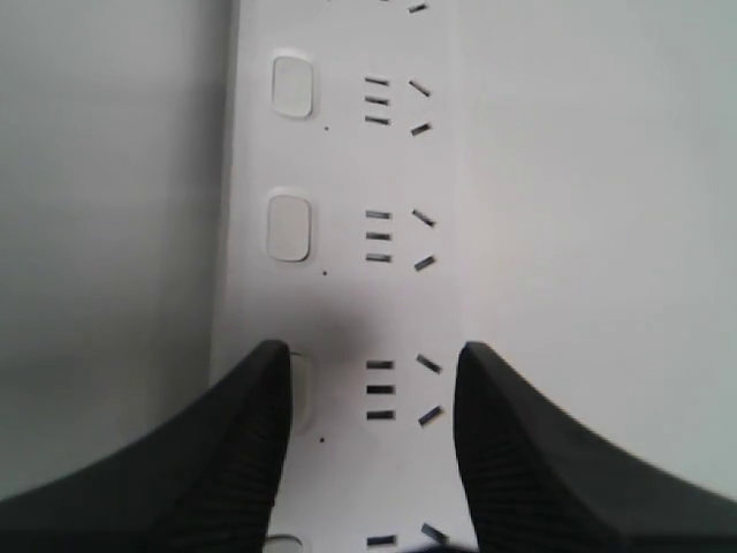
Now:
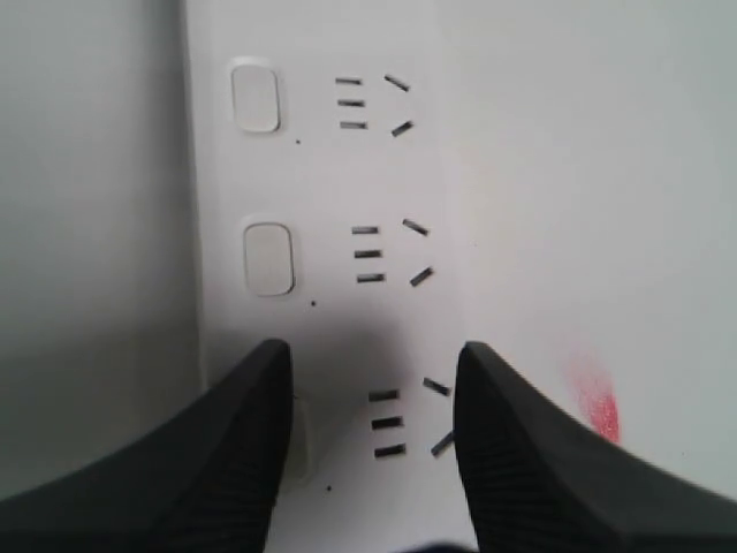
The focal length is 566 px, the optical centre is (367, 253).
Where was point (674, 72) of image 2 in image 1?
[687, 201]
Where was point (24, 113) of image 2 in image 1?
[63, 211]
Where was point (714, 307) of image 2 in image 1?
[710, 441]
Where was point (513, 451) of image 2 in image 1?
on the gripper
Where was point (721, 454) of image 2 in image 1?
out of view
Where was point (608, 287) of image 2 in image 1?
[609, 415]
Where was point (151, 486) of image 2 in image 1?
on the gripper
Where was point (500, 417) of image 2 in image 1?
on the gripper
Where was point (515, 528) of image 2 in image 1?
on the gripper
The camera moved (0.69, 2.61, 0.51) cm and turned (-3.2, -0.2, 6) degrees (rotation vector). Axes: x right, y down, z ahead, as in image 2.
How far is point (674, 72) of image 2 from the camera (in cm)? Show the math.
In image 1: (687, 201)
Lens distortion: small
With the camera's turn undone = (687, 201) rotated by (3.2, 0.2, -6) degrees = (683, 135)
Parallax in y = 135 - 72 = 63 px
Pixels from centre = 135 - 253 = -118 px
Depth = (focal length * move down - pixels from centre * move ahead) / parallax = (566 * 2.61 - (-118) * 0.51) / 63 = (1477.26 - (-60.18)) / 63 = 1537.44 / 63 = 24.4 cm
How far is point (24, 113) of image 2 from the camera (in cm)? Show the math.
In image 1: (63, 211)
Lens distortion: small
With the camera's turn undone = (63, 211) rotated by (3.2, 0.2, -6) degrees = (60, 211)
Parallax in y = 211 - 113 = 98 px
Pixels from centre = 211 - 253 = -42 px
Depth = (focal length * move down - pixels from centre * move ahead) / parallax = (566 * 2.61 - (-42) * 0.51) / 98 = (1477.26 - (-21.42)) / 98 = 1498.68 / 98 = 15.3 cm
